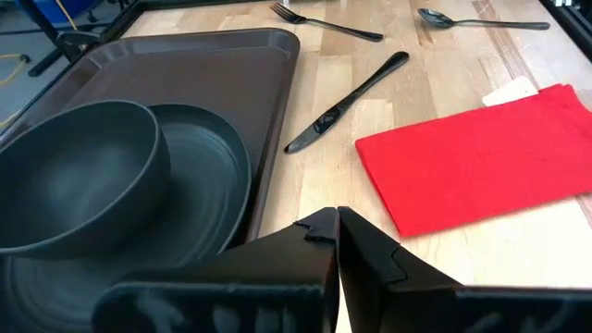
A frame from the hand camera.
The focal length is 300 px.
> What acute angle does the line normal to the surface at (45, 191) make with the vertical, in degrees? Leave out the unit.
44
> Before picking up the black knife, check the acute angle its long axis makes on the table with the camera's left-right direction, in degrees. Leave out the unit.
46
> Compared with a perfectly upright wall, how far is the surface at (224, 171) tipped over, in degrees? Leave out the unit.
75
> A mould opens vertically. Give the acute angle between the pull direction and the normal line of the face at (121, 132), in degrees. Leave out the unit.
53
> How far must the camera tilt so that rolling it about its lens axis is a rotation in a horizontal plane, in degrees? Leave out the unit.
40
